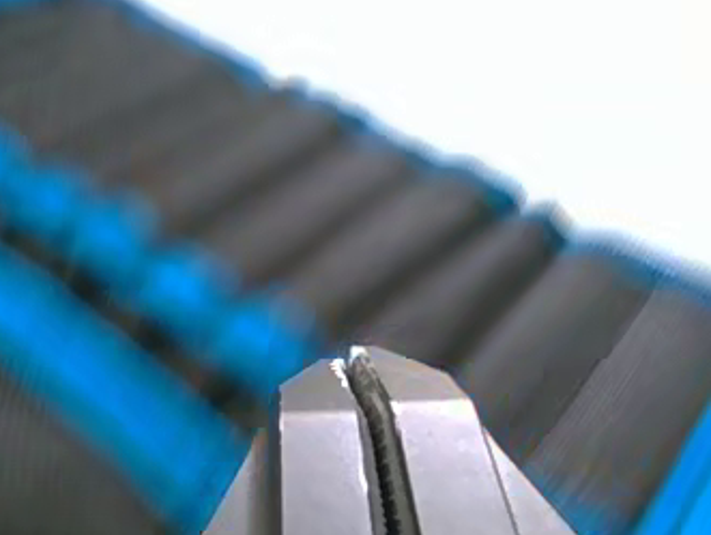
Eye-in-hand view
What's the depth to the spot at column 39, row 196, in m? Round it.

0.17 meters

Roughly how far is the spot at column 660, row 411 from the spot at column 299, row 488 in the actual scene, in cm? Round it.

10 centimeters

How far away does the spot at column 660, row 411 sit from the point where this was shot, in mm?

151 millimeters

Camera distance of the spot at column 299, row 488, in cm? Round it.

7 centimeters

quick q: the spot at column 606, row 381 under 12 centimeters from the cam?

No

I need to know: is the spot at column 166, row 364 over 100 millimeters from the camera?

Yes

